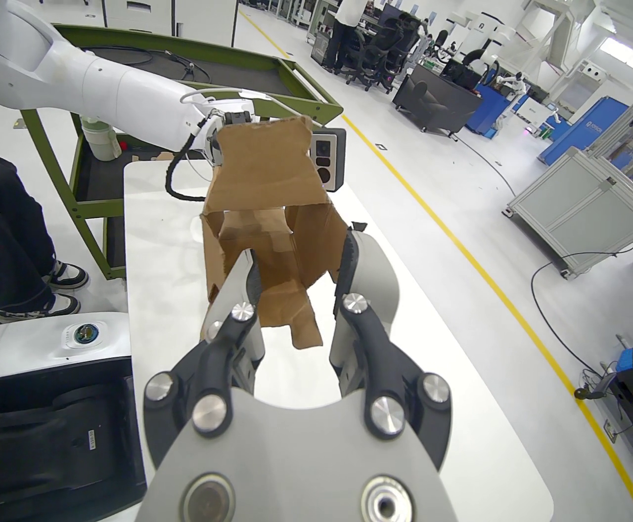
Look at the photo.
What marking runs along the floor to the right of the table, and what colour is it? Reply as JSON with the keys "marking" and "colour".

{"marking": "long straight line", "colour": "yellow"}

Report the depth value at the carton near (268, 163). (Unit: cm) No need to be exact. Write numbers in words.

twelve centimetres

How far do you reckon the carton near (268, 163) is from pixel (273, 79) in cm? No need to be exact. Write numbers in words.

eighty-six centimetres

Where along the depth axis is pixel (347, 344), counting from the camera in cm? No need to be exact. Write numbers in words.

eight centimetres

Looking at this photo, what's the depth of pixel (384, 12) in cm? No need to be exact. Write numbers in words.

three hundred forty-three centimetres

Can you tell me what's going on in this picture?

A grey two-fingered gripper points at a piece of brown cardboard packaging over a white table, with a white robot arm nearby in a bright workshop or lab.

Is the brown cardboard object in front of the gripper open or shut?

Open

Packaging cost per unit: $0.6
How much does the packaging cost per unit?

The packaging costs $0.6 per unit.

